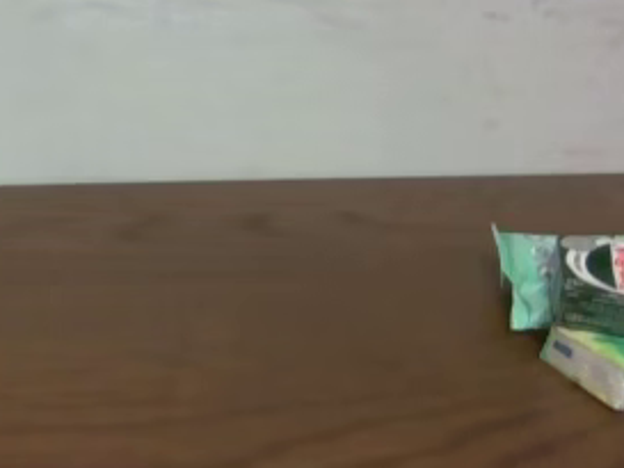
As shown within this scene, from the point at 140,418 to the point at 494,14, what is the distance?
429 mm

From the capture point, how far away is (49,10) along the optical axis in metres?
0.535

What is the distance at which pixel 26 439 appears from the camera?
12.96 inches

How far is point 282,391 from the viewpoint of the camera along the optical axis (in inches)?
15.25

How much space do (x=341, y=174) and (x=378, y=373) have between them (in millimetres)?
271

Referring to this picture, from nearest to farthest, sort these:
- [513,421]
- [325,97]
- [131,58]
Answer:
[513,421] < [131,58] < [325,97]

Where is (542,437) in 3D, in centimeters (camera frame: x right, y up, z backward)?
(10.7, -9.8, -38.0)

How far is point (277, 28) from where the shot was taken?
1.913 feet

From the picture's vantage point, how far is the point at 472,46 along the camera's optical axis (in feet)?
2.058

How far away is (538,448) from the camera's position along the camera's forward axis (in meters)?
0.373

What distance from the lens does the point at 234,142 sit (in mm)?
616

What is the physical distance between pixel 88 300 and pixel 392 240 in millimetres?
224

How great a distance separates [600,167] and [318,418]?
432mm

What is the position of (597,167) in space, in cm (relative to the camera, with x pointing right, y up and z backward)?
(23.4, 5.4, -70.3)

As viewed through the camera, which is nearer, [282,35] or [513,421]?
[513,421]

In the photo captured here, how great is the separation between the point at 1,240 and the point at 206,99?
199 millimetres

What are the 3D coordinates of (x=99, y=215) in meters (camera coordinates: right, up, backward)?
(-0.162, 0.015, -0.551)

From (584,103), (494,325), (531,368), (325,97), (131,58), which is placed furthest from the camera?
(584,103)

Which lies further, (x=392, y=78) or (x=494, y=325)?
(x=392, y=78)

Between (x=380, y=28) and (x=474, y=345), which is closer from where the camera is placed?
(x=474, y=345)

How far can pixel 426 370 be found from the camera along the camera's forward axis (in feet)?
1.369

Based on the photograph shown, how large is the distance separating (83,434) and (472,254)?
0.310 meters

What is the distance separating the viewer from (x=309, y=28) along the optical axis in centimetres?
58.9
